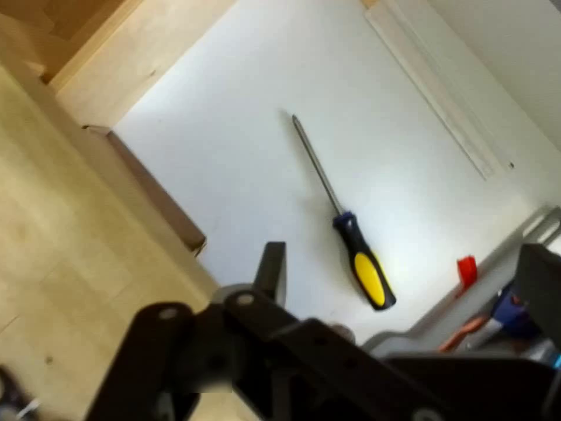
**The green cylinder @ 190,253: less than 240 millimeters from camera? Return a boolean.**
I can't tell, because I don't see any green cylinder.

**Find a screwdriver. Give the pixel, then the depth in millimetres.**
370,279, 383 millimeters

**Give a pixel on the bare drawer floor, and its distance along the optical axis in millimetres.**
221,151, 416 millimeters

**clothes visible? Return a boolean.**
false

